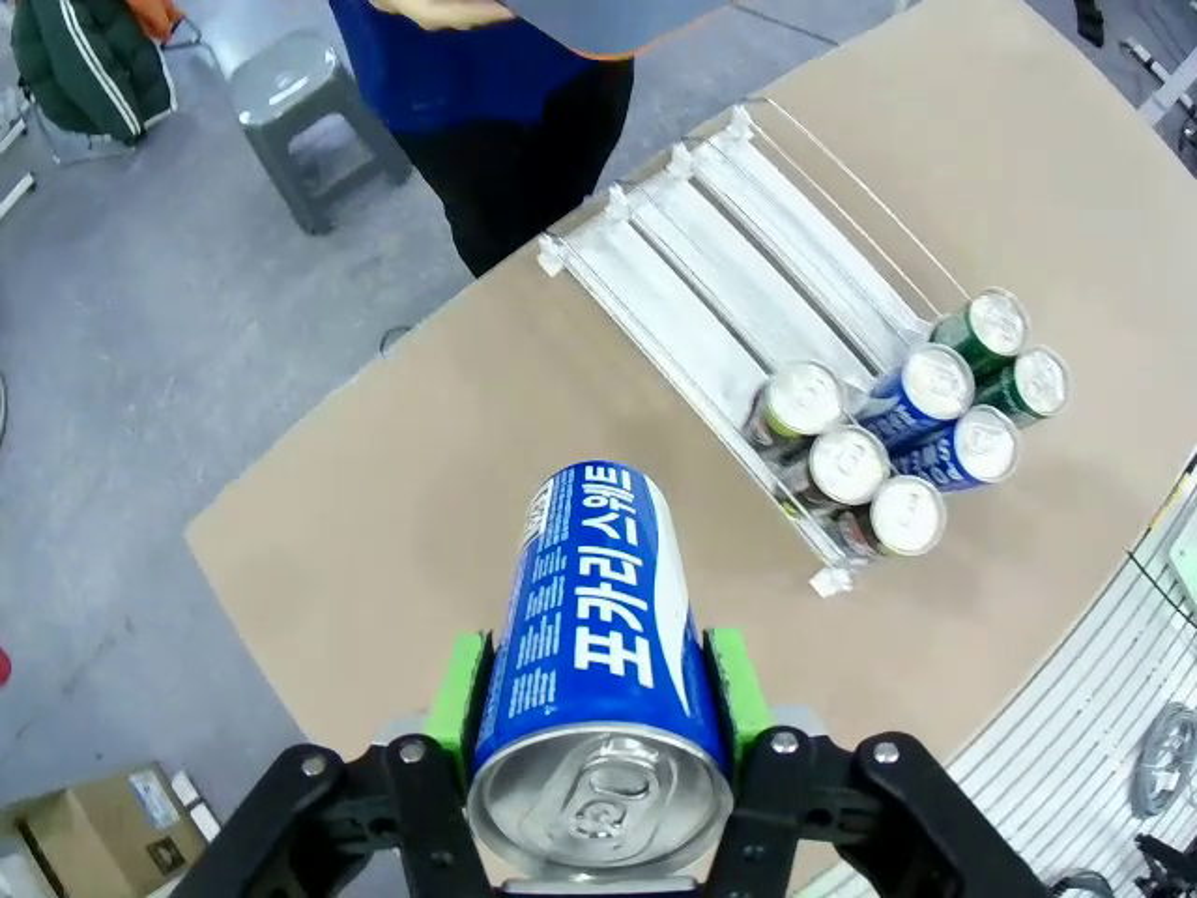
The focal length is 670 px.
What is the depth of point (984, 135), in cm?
58.5
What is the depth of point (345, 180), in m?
1.522
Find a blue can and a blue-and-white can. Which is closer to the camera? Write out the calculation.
Blue can: at (601, 756), depth ~ 10.2 cm
Blue-and-white can: at (969, 453), depth ~ 39.2 cm
Comparison: 10.2 < 39.2
Closer: blue can
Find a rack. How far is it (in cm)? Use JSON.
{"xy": [721, 262], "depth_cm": 56.5}
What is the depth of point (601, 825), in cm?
10.7
